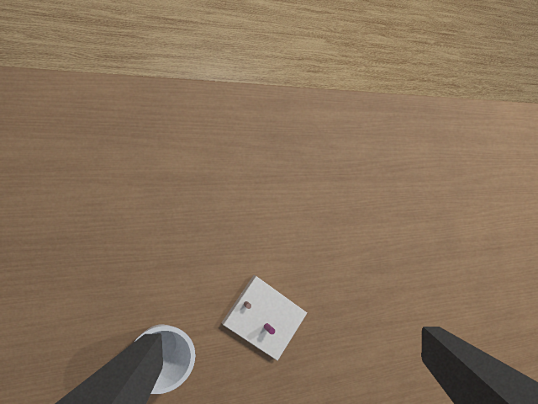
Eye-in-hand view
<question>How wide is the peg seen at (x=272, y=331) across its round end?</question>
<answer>0.7 cm</answer>
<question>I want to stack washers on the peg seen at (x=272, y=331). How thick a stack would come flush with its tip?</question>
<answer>1.8 cm</answer>
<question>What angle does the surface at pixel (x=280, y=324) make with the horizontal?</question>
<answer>0 degrees</answer>
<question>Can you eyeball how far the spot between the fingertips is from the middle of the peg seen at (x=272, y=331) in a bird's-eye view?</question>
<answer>10.1 cm</answer>
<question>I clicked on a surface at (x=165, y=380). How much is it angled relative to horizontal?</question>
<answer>77 degrees</answer>
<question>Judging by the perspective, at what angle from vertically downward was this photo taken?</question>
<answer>19 degrees</answer>
